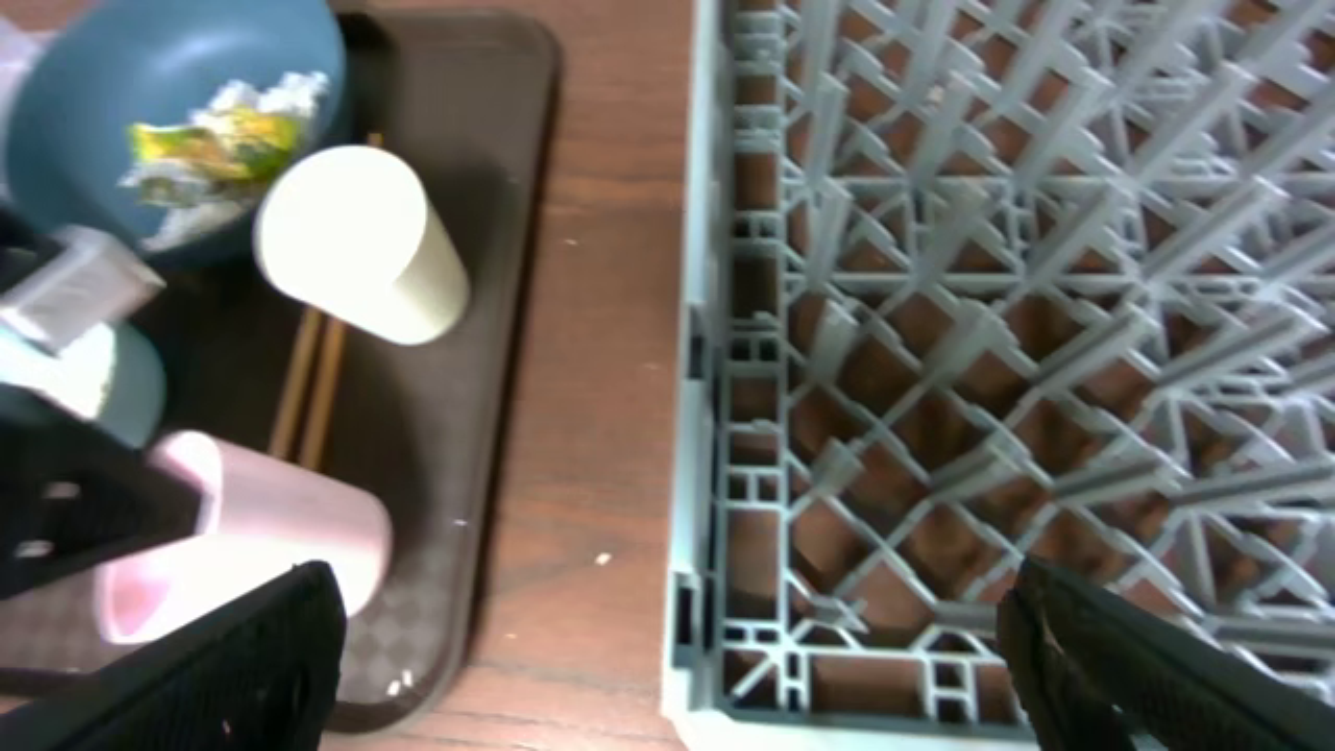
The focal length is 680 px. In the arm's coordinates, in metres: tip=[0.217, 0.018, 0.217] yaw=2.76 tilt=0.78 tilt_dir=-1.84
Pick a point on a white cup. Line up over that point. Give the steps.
White cup: at (355, 249)
Going straight down, the gripper lands at: (705, 617)
Gap right in the picture ≈ -0.149 m
Gap up in the picture ≈ 0.147 m
Picture right, in the arm's axes = (cos(yaw), sin(yaw)) = (cos(2.76), sin(2.76)) = (-0.928, 0.372)
Picture up, in the arm's axes = (-sin(yaw), cos(yaw)) = (-0.372, -0.928)
Move = gap right * picture right + gap up * picture up = -0.149 * (-0.928, 0.372) + 0.147 * (-0.372, -0.928) = (0.084, -0.192) m
Goal = tip + move = (0.217, 0.018) + (0.084, -0.192) = (0.301, -0.174) m
Distance to move = sqrt(0.084^2 + (-0.192)^2) = 0.210 m
Already lined up (within 0.02 m)? 0.210 >= 0.02, so no
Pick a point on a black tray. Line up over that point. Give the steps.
Black tray: at (451, 69)
Going straight down, the gripper lands at: (705, 617)
Gap right in the picture ≈ -0.157 m
Gap up in the picture ≈ 0.317 m
Picture right, in the arm's axes = (cos(yaw), sin(yaw)) = (cos(2.76), sin(2.76)) = (-0.928, 0.372)
Picture up, in the arm's axes = (-sin(yaw), cos(yaw)) = (-0.372, -0.928)
Move = gap right * picture right + gap up * picture up = -0.157 * (-0.928, 0.372) + 0.317 * (-0.372, -0.928) = (0.028, -0.353) m
Goal = tip + move = (0.217, 0.018) + (0.028, -0.353) = (0.245, -0.335) m
Distance to move = sqrt(0.028^2 + (-0.353)^2) = 0.354 m
Already lined up (within 0.02 m)? 0.354 >= 0.02, so no
